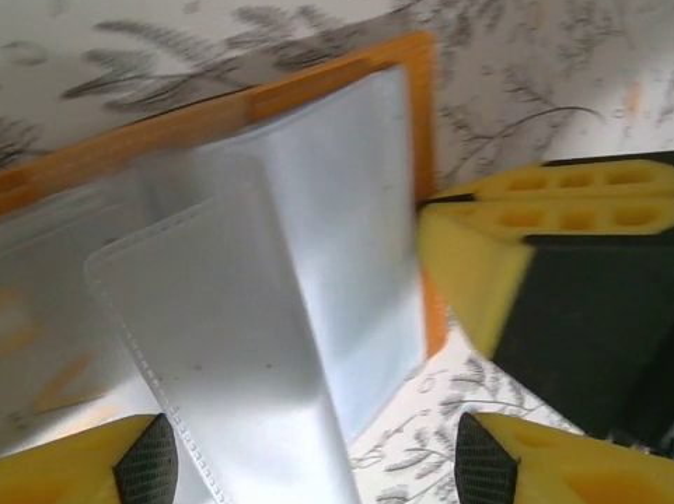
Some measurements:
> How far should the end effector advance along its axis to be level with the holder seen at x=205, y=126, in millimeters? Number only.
38
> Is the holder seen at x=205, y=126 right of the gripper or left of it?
left
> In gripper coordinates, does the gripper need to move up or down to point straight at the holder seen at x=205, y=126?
up
